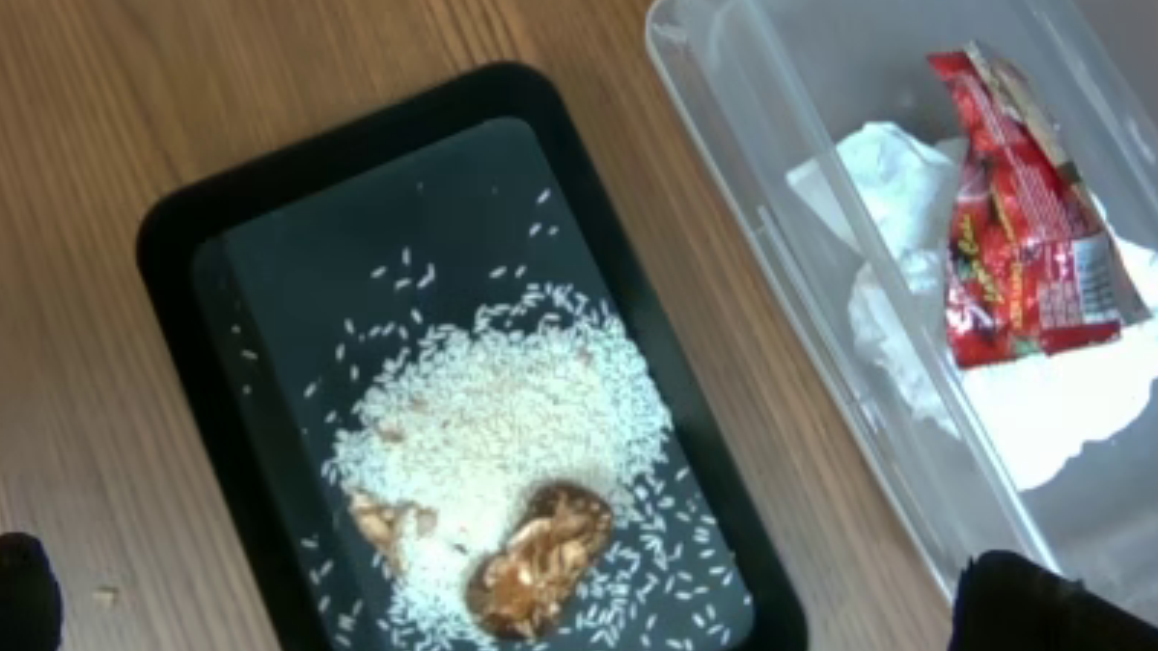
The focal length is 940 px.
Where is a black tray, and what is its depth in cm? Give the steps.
Pixel: (276, 284)
Edges: (242, 543), (687, 363)
Apparent size = √((687 - 242)² + (543 - 363)²) = 480 px
Actual size ≈ 20.2 cm
Depth = focal length · actual size / apparent size = 940 · 20.2 / 480 = 39.6 cm
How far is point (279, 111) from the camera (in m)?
0.430
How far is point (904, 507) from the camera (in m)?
0.399
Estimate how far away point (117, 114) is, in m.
0.428
